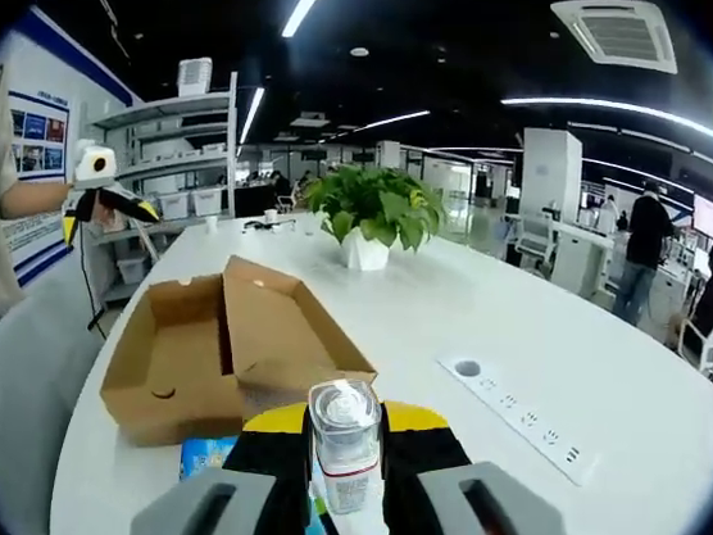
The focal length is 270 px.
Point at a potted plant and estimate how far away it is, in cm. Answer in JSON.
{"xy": [375, 207], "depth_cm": 62.4}
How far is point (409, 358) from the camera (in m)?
0.394
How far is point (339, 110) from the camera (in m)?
4.967
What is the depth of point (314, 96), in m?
4.039
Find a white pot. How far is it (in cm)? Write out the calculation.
Position in the image: (363, 253)
Endpoints: (342, 241), (384, 267)
Apparent span = sqrt((384 - 342)^2 + (267 - 241)^2) = 49 px
Real span: about 13.6 cm
Distance = focal length * real span / apparent span = 270 * 13.6 / 49 = 74.9 cm
